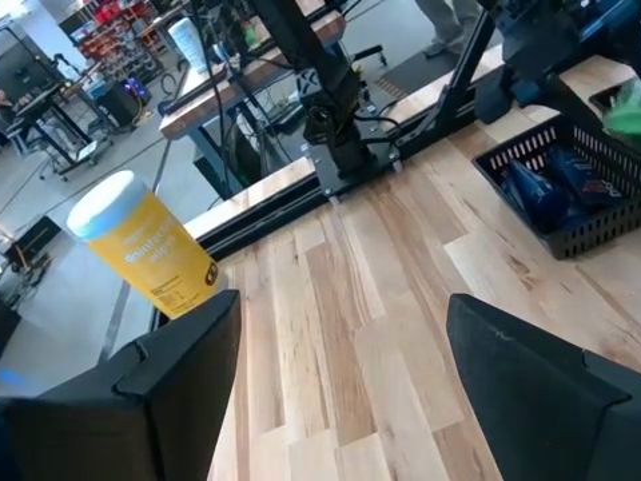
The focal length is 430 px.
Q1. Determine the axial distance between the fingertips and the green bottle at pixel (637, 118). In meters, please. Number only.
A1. 0.305

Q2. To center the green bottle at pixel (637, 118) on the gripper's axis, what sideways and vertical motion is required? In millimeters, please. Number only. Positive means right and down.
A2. 286, -31

